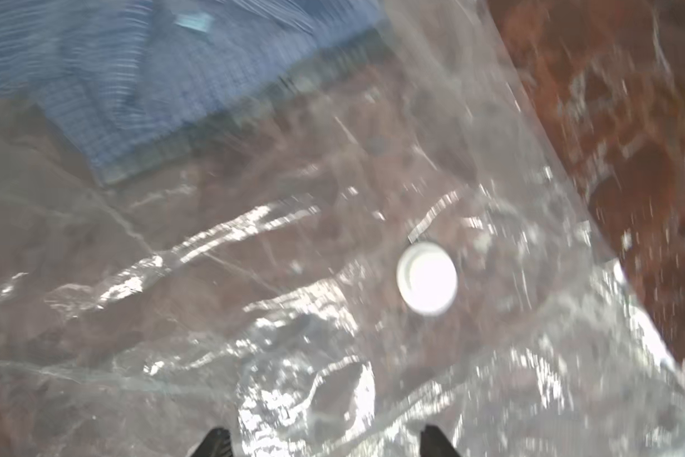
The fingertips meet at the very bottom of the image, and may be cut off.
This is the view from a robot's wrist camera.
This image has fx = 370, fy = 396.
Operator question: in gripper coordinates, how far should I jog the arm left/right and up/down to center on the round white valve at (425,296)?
The in-plane displacement from the gripper axis to the round white valve at (425,296) amounts to 8.1 centimeters to the right and 9.8 centimeters down.
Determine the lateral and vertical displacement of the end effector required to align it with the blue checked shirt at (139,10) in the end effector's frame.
It's 14.0 centimeters to the left and 10.1 centimeters up.
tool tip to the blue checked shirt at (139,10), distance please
My estimate: 30.6 centimeters.
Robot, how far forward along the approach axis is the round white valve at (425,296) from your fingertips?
Around 19.6 centimeters to go.
